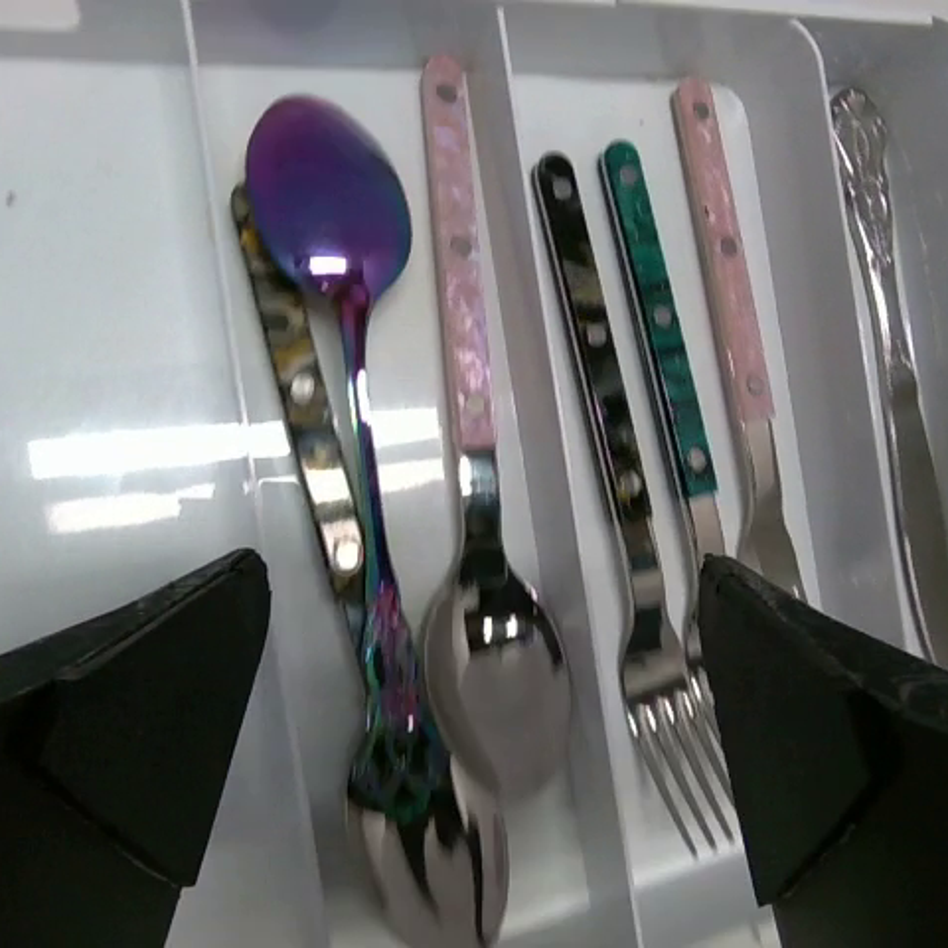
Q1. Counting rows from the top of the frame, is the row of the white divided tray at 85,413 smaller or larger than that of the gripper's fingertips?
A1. Smaller.

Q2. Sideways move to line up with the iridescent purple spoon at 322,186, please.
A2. 4.5 centimetres to the left.

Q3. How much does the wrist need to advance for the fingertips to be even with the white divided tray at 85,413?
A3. Around 5.5 centimetres.

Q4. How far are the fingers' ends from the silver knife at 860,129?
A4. Around 24.2 centimetres.

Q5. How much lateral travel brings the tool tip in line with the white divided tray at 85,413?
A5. 10.3 centimetres to the left.

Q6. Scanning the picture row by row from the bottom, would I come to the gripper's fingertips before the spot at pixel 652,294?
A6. Yes.

